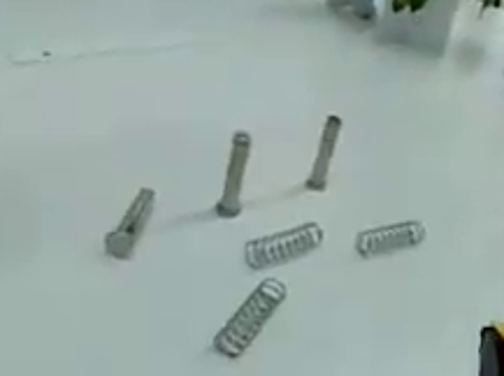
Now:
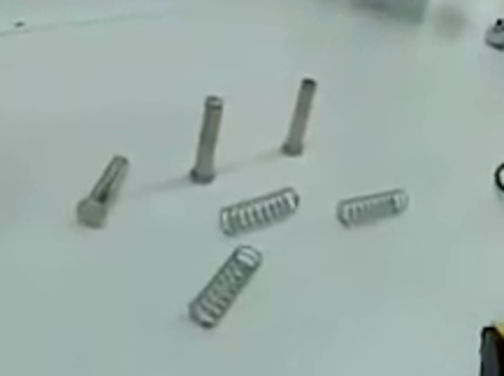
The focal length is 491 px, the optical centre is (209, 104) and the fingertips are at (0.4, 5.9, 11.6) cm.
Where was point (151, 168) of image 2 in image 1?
[178, 202]
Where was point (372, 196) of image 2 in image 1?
[390, 226]
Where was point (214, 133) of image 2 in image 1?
[241, 168]
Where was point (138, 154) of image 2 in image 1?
[165, 187]
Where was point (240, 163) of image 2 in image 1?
[265, 198]
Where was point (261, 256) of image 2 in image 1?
[285, 289]
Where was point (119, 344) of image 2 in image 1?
[144, 373]
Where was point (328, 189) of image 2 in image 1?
[349, 221]
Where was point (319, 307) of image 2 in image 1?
[340, 338]
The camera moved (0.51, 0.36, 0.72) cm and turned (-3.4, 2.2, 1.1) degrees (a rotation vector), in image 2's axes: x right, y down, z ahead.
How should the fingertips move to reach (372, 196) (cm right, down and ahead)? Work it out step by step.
Match in image 1: (390, 226)
Lens distortion: too large to triangulate
Depth ≈ 31.0 cm
Right of the camera ≈ 10.8 cm
Down from the camera ≈ 6.1 cm
Offset = (right, down, depth) - fingertips = (10.8, 6.1, 31.0) - (0.4, 5.9, 11.6) = (10.4, 0.2, 19.4) cm
Between the fingers? no
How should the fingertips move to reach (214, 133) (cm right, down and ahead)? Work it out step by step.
Match in image 1: (241, 168)
Lens distortion: small
Corrected for the turn = (241, 168) rotated by (3.4, -2.2, -1.1) degrees = (223, 138)
Parallax in x = 223 - 214 = 9 px, too small to triangulate
Depth ≈ 30.3 cm
Right of the camera = (x - centre x) · depth / focal length = (214 - 209) · 30.3 / 491 = 0.3 cm
Down from the camera = (y - centre y) · depth / focal length = (133 - 104) · 30.3 / 491 = 1.8 cm
Offset = (right, down, depth) - fingertips = (0.3, 1.8, 30.3) - (0.4, 5.9, 11.6) = (-0.1, -4.1, 18.7) cm
Between the fingers? no
